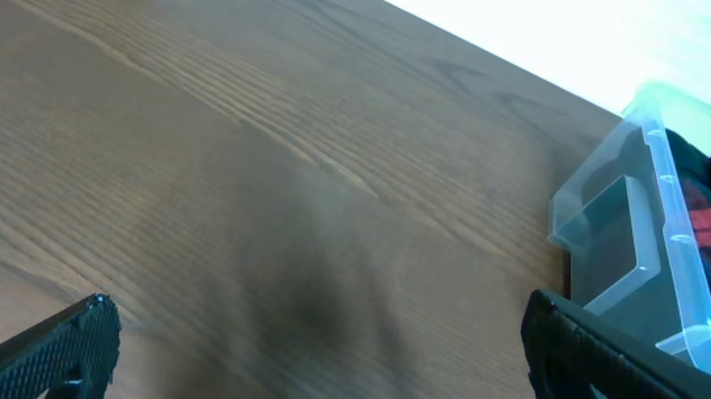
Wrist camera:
- distance from camera to the container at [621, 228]: 11.9 in
- required lateral move for the container: Right
